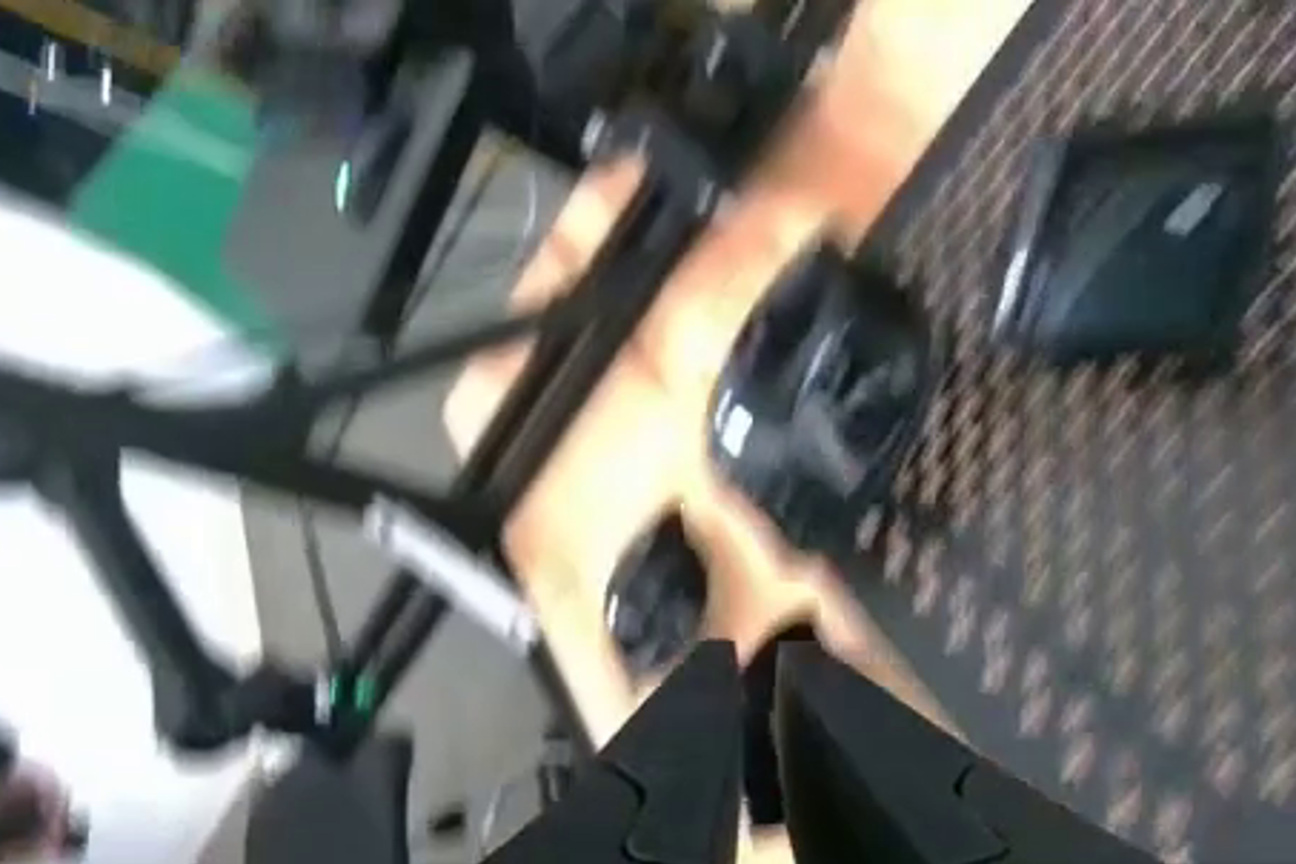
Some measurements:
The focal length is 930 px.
Measure the width of the square plate near 1151,236 from the image.
[A] 24.5 in
[B] 5.2 in
[C] 11.3 in
[D] 2.4 in

[D]

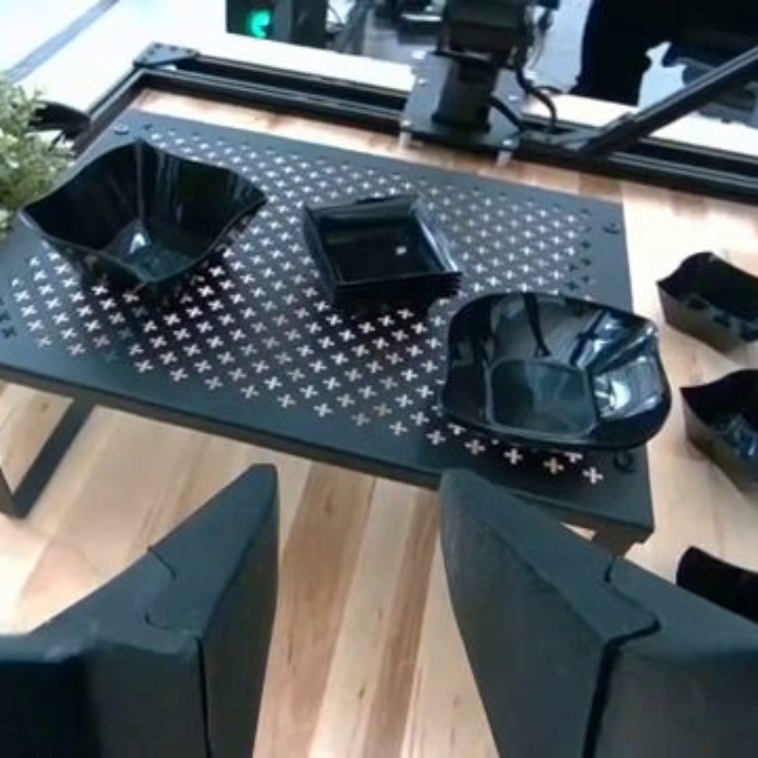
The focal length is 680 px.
Measure the width of the crinkled bowl near 554,373 from the image.
[A] 29.5 in
[B] 3.4 in
[C] 14.3 in
[D] 6.9 in

[B]

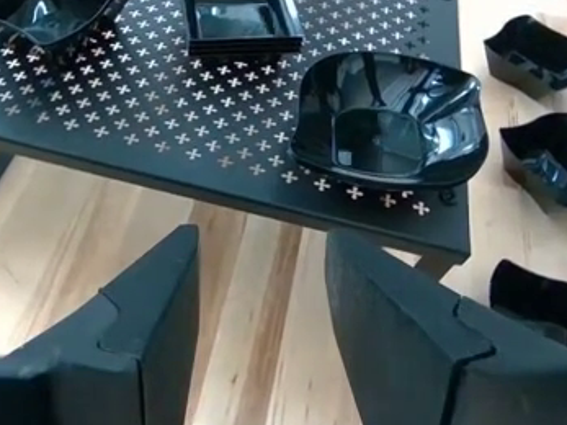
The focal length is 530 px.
Measure the width of the deep dish near 389,118 from the image.
[A] 1.9 in
[B] 3.4 in

[B]

